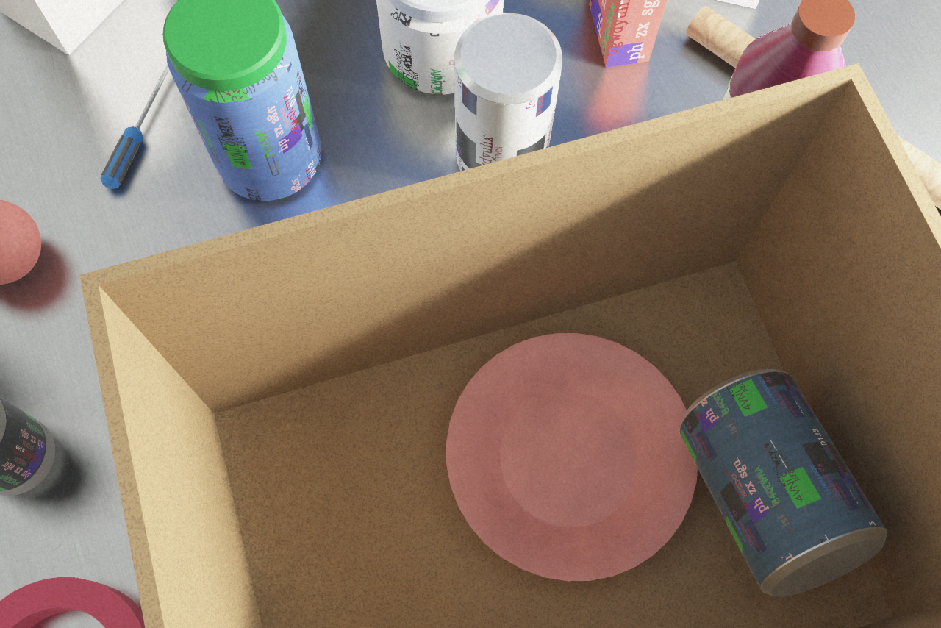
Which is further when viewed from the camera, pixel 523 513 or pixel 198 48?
pixel 523 513

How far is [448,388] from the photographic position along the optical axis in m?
0.646

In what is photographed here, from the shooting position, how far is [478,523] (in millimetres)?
595

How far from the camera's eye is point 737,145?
0.508 m

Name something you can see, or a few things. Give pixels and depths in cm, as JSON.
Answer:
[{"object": "plate", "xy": [570, 457], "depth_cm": 62.7}, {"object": "screwdriver", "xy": [127, 145], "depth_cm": 69.6}]

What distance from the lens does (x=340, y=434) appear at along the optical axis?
0.635 meters

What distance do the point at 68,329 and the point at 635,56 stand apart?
0.446 metres

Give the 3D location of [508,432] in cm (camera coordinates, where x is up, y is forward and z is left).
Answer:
(-7.6, 63.2, -2.4)

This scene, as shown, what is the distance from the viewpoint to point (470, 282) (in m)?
0.567

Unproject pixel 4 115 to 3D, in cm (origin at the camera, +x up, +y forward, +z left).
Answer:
(14.5, 72.1, 34.0)

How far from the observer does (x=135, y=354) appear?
0.469 m

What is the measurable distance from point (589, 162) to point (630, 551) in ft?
0.817

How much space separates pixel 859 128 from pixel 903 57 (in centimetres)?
31.2

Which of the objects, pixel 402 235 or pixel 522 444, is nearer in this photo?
pixel 402 235

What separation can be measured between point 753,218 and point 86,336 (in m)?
0.442

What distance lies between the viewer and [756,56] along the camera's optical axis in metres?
0.569

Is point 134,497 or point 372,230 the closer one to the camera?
point 134,497

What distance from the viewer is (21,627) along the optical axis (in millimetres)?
583
